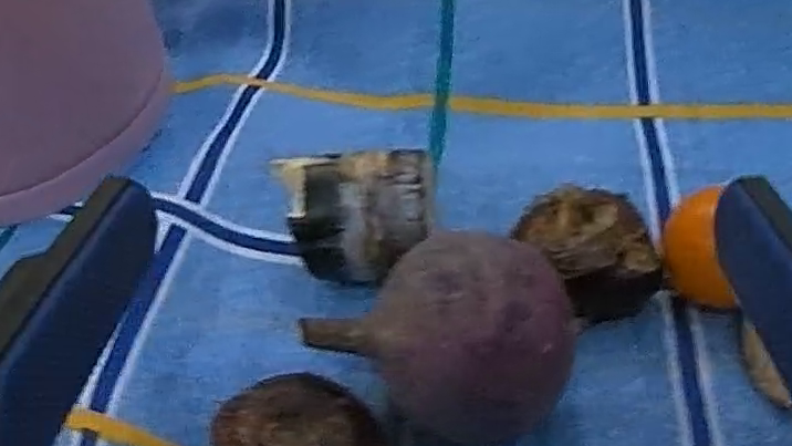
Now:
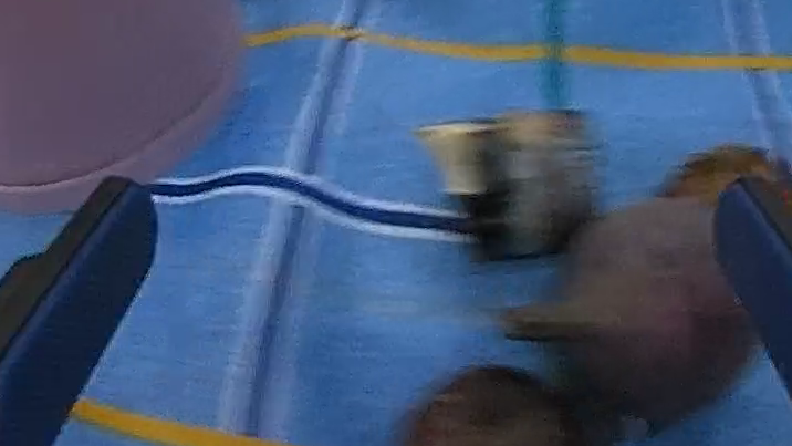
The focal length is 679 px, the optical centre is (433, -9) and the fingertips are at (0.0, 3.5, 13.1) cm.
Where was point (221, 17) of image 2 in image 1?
[145, 65]
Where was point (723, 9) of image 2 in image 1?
[621, 60]
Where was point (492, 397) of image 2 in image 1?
[296, 399]
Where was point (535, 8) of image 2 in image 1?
[429, 60]
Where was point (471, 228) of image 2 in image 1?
[302, 251]
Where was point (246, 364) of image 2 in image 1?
[103, 356]
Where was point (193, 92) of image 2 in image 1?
[110, 127]
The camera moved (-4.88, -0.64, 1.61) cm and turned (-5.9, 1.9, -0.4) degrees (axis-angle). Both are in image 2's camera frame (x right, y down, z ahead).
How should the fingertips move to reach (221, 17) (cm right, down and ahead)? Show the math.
Match in image 1: (145, 65)
Lens distortion: too large to triangulate
Estimated depth ≈ 22.8 cm
Right of the camera ≈ -7.4 cm
Down from the camera ≈ 0.9 cm
Offset = (right, down, depth) − fingertips = (-7.4, 0.9, 22.8) − (0.0, 3.5, 13.1) = (-7.4, -2.6, 9.7) cm
If I closed now, would that point be between the fingertips? no
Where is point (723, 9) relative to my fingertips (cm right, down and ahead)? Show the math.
Match in image 1: (621, 60)
Lens distortion: too large to triangulate
Estimated depth ≈ 25.1 cm
Right of the camera ≈ 11.5 cm
Down from the camera ≈ 0.7 cm
Offset = (right, down, depth) − fingertips = (11.5, 0.7, 25.1) − (0.0, 3.5, 13.1) = (11.5, -2.8, 12.0) cm
If I closed now, would that point be between the fingertips? no
